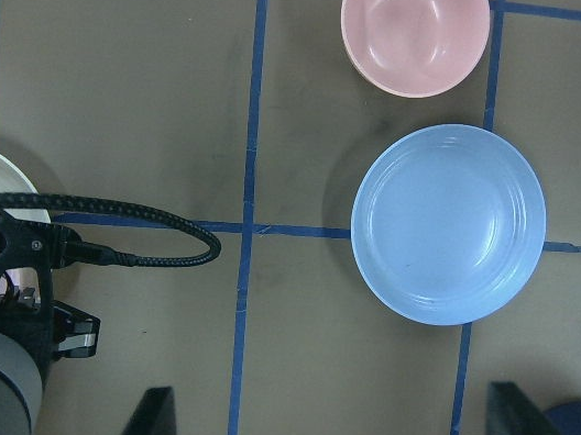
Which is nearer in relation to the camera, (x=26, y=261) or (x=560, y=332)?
(x=26, y=261)

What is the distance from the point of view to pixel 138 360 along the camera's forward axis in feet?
1.678

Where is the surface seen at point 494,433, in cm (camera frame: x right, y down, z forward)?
(5.6, 6.0, 14.1)

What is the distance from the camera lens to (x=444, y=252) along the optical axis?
1.737ft

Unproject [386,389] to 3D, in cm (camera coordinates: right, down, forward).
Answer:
(10.1, 18.2, 54.2)

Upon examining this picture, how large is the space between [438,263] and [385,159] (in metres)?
0.123

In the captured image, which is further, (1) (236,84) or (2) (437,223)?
(2) (437,223)

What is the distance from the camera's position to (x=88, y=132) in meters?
0.485

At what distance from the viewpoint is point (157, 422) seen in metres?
0.128

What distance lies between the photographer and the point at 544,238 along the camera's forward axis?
0.514 metres

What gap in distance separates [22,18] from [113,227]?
211 mm

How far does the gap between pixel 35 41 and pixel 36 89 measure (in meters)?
0.044

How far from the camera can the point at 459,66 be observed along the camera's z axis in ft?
1.561

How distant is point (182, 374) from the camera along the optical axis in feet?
1.698

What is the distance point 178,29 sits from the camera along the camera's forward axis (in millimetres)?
483

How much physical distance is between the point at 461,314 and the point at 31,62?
19.13 inches

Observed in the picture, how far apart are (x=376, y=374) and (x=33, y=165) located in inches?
15.75

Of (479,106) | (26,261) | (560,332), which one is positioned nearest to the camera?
(26,261)

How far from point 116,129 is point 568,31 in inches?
18.32

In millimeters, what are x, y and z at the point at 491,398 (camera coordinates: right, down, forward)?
(56, 50, 142)

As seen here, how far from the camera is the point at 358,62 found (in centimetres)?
47.4

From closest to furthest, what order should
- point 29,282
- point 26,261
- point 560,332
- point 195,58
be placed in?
point 26,261, point 29,282, point 195,58, point 560,332
